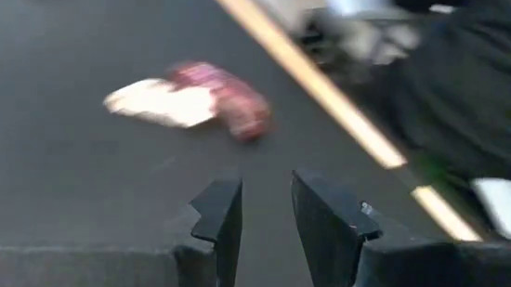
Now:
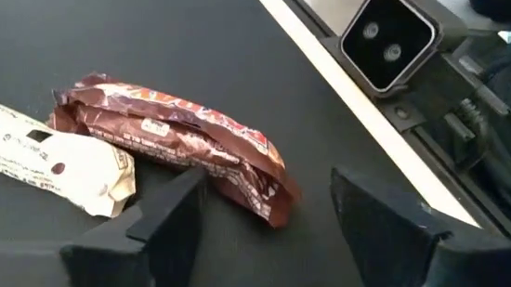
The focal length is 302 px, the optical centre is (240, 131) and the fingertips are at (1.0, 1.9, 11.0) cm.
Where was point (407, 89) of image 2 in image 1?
[341, 65]
